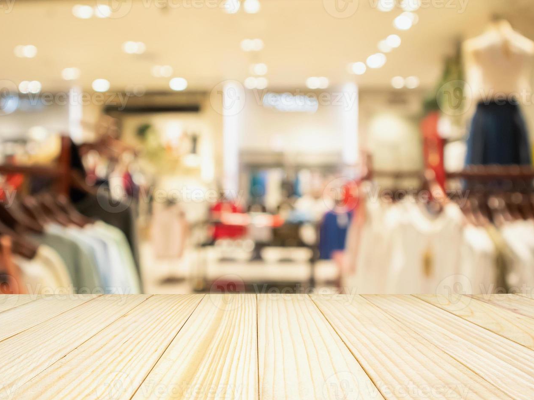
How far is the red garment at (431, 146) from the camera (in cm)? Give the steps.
Endpoints: (435, 111), (443, 190)
Actual size ≈ 35.1 cm
Size in pixels = sqrt((443 - 435)^2 + (190 - 111)^2) = 79 px
Focal length ≈ 440 px
Depth = focal length * actual size / size in pixels = 440 * 35.1 / 79 = 195.5 cm
